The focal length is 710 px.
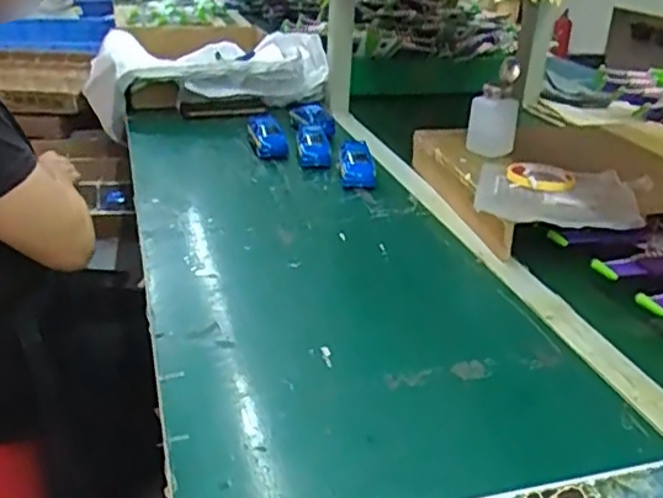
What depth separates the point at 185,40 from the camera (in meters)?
2.024

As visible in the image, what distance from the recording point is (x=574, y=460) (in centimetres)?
55.2

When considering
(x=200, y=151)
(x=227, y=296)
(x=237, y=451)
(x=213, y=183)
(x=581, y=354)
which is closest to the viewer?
(x=237, y=451)

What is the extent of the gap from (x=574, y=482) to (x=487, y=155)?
1.924ft

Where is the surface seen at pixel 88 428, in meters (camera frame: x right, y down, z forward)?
(-0.366, 0.270, 1.063)

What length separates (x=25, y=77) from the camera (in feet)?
6.833

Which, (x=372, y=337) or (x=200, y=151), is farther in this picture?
(x=200, y=151)

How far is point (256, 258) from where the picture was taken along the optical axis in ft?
2.808

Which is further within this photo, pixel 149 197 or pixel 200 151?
pixel 200 151

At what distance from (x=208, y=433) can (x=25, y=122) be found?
1.411 meters

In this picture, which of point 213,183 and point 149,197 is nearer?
point 149,197

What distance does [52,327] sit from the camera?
3.086 ft

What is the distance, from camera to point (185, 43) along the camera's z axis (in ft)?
6.638

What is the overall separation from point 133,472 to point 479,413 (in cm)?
71.2

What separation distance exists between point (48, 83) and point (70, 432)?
1.339 m

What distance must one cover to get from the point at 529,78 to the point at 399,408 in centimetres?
106.6

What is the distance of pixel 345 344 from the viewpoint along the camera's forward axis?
2.276ft

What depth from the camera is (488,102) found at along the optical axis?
944 mm

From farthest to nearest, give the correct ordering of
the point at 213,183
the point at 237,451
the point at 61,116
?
the point at 61,116 → the point at 213,183 → the point at 237,451

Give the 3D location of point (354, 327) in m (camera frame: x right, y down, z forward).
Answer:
(0.023, 0.079, 0.715)

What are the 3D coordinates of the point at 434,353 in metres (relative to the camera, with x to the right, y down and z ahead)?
(0.098, 0.099, 0.672)

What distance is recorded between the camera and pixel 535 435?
0.579 meters

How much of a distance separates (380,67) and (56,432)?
0.934 meters
